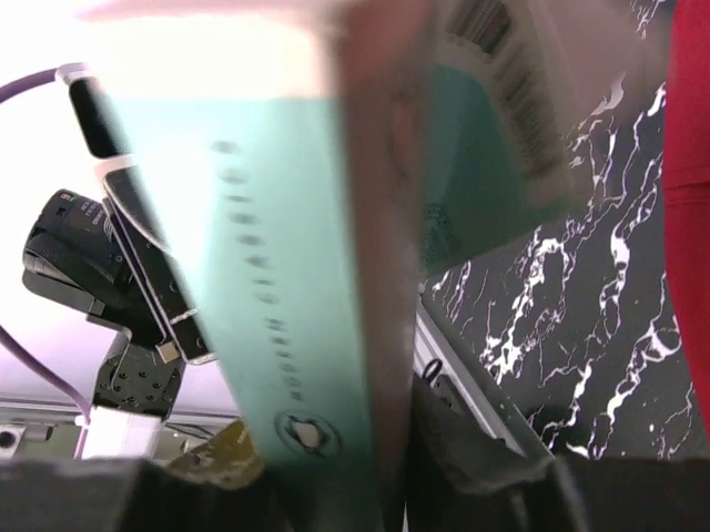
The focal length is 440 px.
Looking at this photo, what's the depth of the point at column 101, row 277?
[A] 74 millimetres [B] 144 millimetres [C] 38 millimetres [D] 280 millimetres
[D] 280 millimetres
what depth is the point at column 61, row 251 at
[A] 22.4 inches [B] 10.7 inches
[B] 10.7 inches
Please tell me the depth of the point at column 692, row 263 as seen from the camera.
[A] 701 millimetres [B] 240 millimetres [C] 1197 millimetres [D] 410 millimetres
[B] 240 millimetres
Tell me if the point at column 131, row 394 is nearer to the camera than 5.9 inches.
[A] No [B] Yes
[A] No
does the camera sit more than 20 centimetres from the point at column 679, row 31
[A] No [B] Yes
[B] Yes
